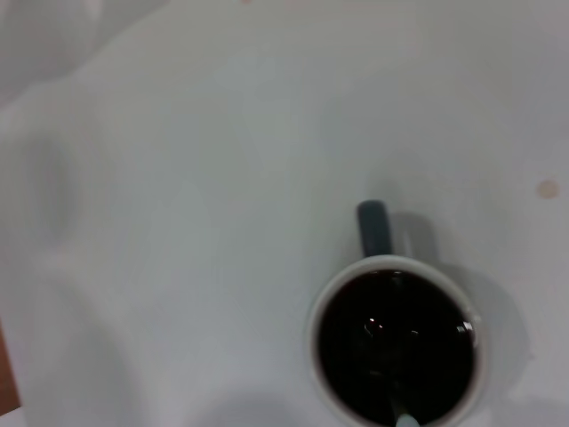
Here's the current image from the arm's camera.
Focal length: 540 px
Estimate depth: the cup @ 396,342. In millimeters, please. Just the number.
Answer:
262
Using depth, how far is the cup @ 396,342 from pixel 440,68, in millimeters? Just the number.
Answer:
197
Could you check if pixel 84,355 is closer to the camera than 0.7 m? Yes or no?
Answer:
yes
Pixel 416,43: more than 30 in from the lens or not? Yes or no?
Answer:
no
